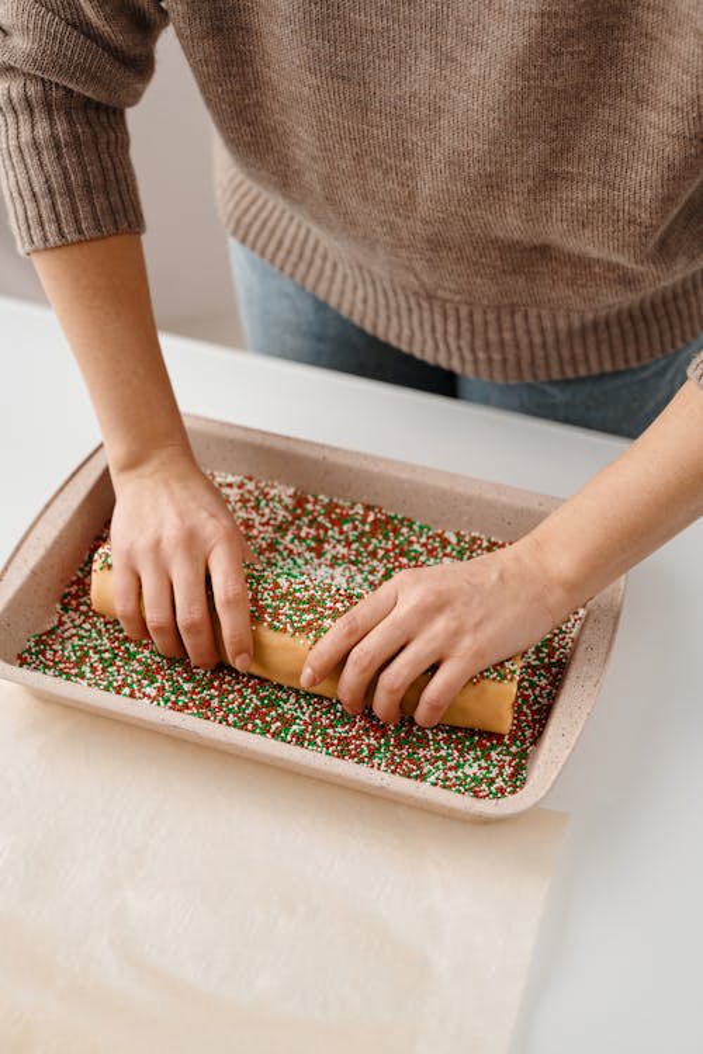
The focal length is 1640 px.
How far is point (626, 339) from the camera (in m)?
1.259
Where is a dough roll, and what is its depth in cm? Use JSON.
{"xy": [305, 624], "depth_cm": 107.6}
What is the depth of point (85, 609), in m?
1.125
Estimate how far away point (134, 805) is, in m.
1.035
